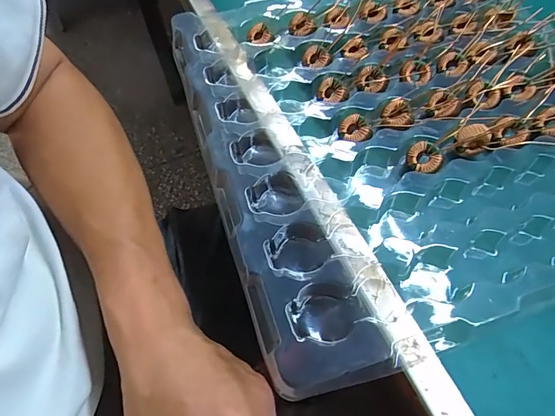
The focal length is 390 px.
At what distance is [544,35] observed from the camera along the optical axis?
0.978 ft

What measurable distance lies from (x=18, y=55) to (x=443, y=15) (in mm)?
314

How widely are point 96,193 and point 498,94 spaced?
0.947 feet

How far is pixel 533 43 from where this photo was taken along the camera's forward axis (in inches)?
11.84

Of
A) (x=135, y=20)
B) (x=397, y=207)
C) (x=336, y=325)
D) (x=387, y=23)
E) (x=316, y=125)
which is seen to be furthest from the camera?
(x=135, y=20)

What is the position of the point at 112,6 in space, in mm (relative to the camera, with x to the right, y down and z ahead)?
(-587, -717, 1396)

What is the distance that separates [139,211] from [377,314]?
17.1cm

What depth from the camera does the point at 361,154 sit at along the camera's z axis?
25.4 cm

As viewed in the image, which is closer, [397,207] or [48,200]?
[397,207]

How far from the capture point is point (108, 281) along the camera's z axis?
9.42 inches

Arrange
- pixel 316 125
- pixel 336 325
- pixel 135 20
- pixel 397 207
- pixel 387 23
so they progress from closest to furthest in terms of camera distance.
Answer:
1. pixel 336 325
2. pixel 397 207
3. pixel 316 125
4. pixel 387 23
5. pixel 135 20

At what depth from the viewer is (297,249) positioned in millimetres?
233

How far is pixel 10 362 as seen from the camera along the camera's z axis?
0.227 meters

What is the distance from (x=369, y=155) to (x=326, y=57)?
89 millimetres

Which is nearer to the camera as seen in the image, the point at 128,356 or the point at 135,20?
the point at 128,356

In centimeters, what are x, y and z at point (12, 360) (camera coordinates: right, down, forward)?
(-15.6, 9.0, 22.8)

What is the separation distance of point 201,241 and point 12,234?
0.630 ft

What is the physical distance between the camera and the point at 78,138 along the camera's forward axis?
0.923ft

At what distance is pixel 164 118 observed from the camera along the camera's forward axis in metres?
1.234

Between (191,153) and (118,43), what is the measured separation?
58.6cm

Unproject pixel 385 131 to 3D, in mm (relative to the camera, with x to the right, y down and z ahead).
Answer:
(71, -51, 259)

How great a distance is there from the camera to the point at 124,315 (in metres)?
0.232

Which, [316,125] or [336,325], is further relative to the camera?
[316,125]
